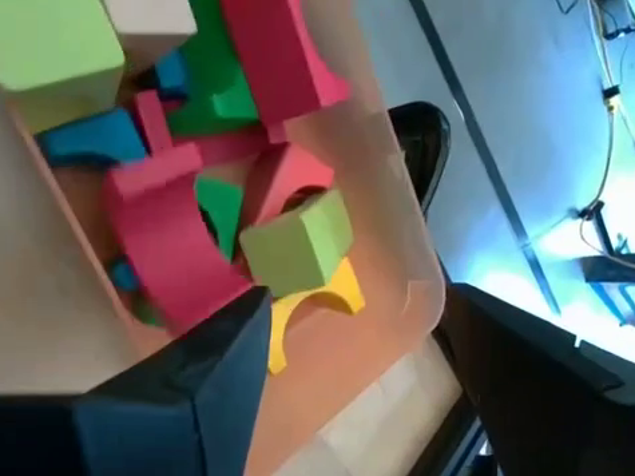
camera-to-pixel (x=238, y=199) distance = 182 mm.
camera range to pixel (x=626, y=64) = 2429 mm.
pixel (x=358, y=64) camera range = 183 mm.
depth reading for pixel (x=440, y=222) = 1577 mm.
range to pixel (x=425, y=447) = 288 mm.
pixel (x=520, y=433) observed depth = 77 mm.
pixel (x=420, y=64) distance from viewpoint = 1521 mm.
